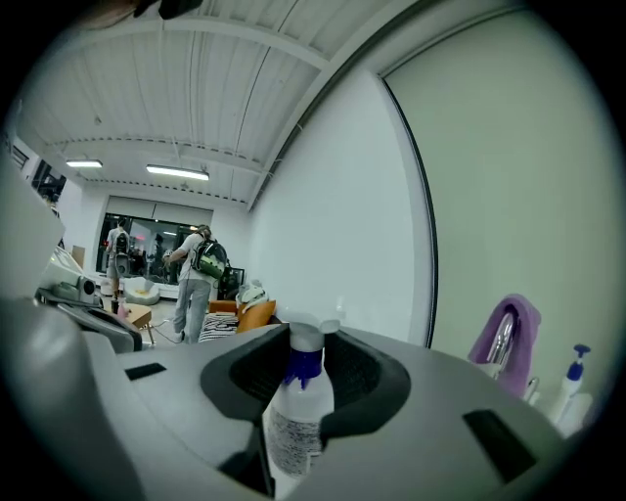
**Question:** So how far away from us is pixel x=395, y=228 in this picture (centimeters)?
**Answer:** Approx. 43.4 centimeters

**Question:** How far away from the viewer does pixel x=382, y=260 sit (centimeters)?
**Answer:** Approx. 46.2 centimeters

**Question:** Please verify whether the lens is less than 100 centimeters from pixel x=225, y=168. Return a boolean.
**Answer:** False

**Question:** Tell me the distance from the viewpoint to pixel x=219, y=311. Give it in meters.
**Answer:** Approx. 1.838 meters

